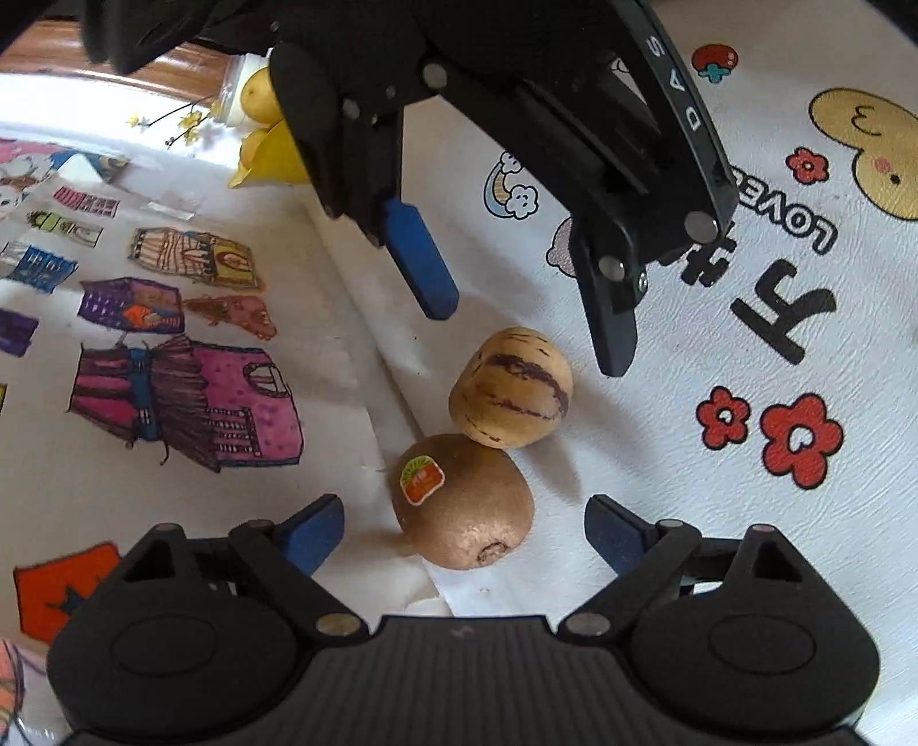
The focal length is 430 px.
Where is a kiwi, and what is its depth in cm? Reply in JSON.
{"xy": [463, 506], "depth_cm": 15.6}
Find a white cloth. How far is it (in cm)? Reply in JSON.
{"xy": [629, 441], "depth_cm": 15.6}
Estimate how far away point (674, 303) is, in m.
0.148
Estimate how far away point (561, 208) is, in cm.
19.3
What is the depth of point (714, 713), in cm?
3.3
